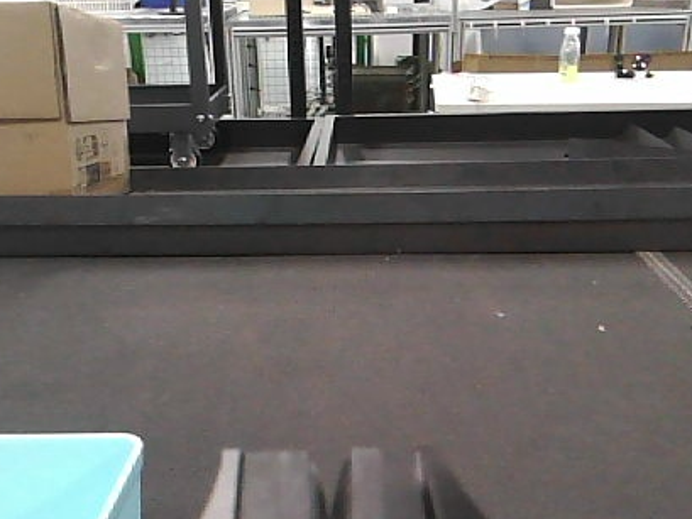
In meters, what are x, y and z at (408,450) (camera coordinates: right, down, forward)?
(0.045, 0.139, 0.606)

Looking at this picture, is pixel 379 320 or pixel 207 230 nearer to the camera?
pixel 379 320

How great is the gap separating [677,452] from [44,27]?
0.781m

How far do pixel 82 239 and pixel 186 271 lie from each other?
146mm

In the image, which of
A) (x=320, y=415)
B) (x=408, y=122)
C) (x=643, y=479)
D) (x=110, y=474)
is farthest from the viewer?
(x=408, y=122)

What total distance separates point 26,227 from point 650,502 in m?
0.757

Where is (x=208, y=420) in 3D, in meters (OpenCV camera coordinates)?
(-0.108, 0.127, 0.654)

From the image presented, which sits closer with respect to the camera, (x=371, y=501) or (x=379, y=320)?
(x=371, y=501)

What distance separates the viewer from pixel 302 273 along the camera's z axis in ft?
3.094

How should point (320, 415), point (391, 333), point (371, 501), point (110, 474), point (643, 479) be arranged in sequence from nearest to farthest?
point (371, 501) < point (110, 474) < point (643, 479) < point (320, 415) < point (391, 333)

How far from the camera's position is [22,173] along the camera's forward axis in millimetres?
999

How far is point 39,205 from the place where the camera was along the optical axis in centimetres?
97.8

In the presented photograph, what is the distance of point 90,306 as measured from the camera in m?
0.867

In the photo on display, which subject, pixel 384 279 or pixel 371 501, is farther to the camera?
pixel 384 279

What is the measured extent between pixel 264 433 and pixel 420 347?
190 millimetres

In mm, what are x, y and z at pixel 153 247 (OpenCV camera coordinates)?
(-231, -14, 998)

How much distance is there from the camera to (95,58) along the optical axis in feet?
3.526

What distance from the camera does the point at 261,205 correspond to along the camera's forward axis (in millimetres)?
969

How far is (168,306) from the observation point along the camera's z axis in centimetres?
86.3

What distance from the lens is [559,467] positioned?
22.98 inches

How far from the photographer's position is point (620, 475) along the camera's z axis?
57.4cm

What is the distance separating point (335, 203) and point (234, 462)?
33.89 inches

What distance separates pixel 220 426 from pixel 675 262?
56.2 centimetres
